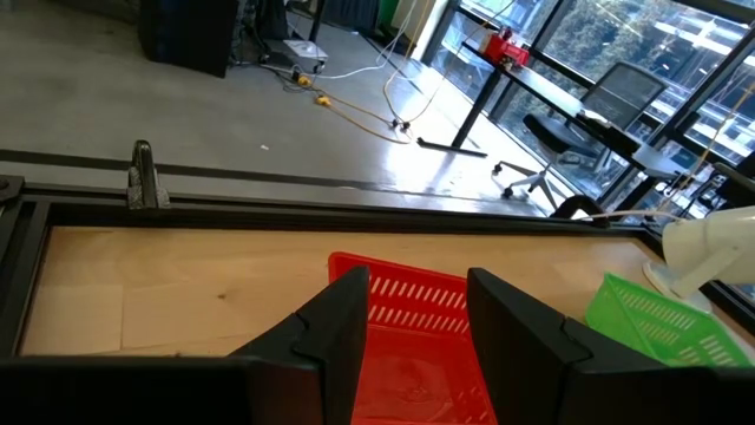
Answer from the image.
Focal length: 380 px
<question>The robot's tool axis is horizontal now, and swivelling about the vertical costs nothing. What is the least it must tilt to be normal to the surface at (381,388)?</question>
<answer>about 83°</answer>
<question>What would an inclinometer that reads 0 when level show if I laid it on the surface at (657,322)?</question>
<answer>about 76°</answer>
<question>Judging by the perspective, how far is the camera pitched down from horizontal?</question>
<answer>about 36°</answer>
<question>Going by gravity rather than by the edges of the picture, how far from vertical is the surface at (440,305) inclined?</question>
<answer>about 11°</answer>
